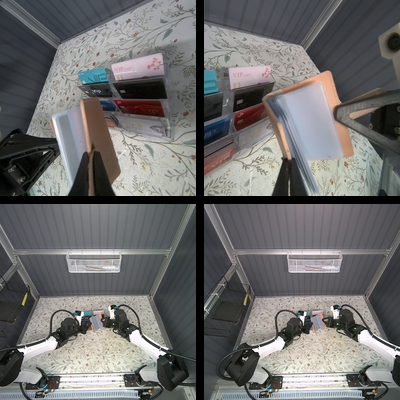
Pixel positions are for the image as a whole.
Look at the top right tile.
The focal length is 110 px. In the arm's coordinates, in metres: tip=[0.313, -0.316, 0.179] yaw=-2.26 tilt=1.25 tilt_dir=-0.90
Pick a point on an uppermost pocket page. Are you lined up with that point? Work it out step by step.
Uppermost pocket page: at (312, 121)
Going straight down, the gripper lands at: (238, 187)
Error right in the image ≈ 0.028 m
Error up in the image ≈ 0.044 m
Image right, in the arm's axes = (cos(yaw), sin(yaw)) = (cos(-2.26), sin(-2.26)) = (-0.636, -0.772)
Image up, in the arm's axes = (-sin(yaw), cos(yaw)) = (0.772, -0.636)
Move = error right * image right + error up * image up = 0.028 * (-0.636, -0.772) + 0.044 * (0.772, -0.636) = (0.016, -0.050) m
Target = tip + move = (0.313, -0.316) + (0.016, -0.050) = (0.329, -0.366) m
Distance to move = sqrt(0.016^2 + (-0.050)^2) = 0.052 m
Lined up (within 0.02 m)? 0.052 >= 0.02, so no
